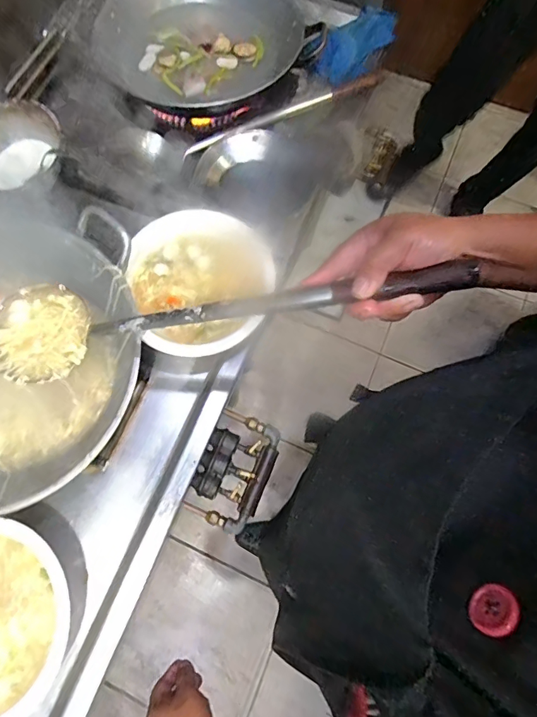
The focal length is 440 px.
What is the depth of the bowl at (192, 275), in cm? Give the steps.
Edges: (126, 280), (276, 280)
Real size ≈ 22.8 cm
Size in the image = 276 - 126 = 150 px
Depth = focal length * real size / size in the image = 440 * 22.8 / 150 = 66.9 cm
